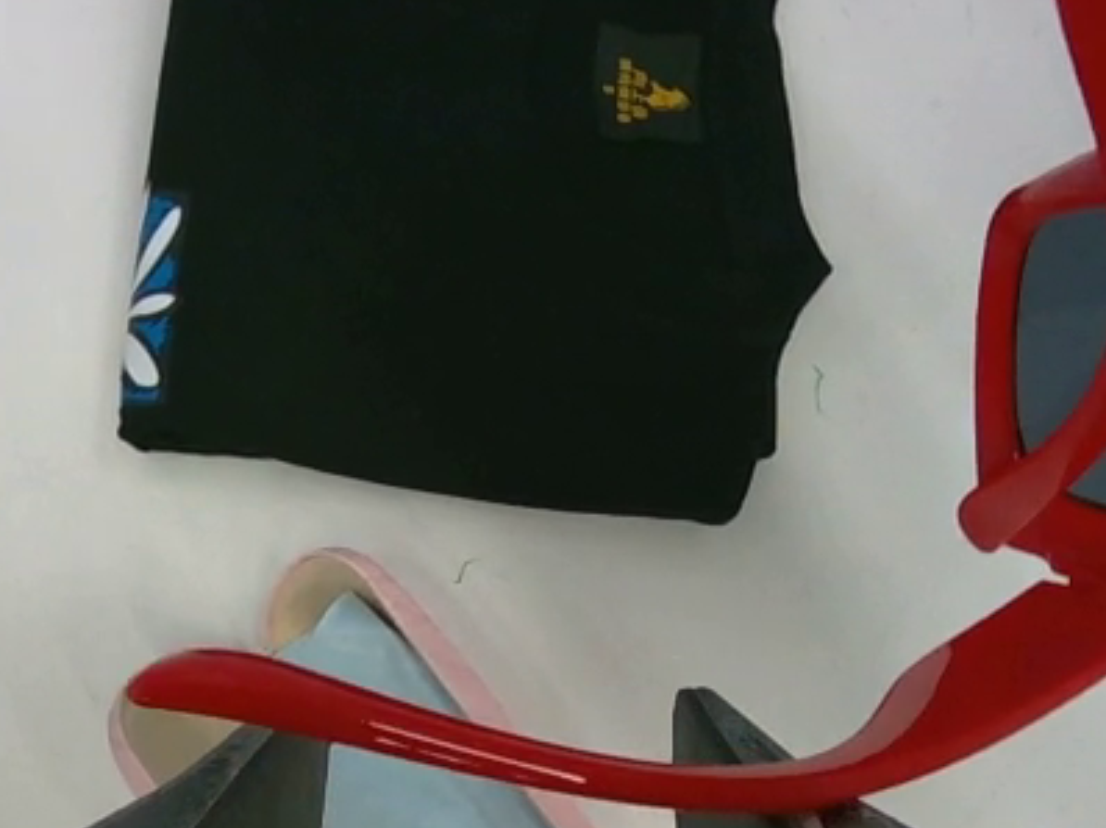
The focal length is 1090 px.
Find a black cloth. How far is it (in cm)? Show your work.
Location: (498, 254)
Opposite edges: (155, 152), (804, 224)
Size in the image = √((804 - 155)² + (224 - 152)²) = 653 px
Actual size ≈ 21.8 cm
Distance = focal length × actual size / size in the image = 1090 × 21.8 / 653 = 36.4 cm
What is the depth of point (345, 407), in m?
0.337
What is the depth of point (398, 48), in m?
0.369
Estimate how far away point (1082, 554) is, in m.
0.154
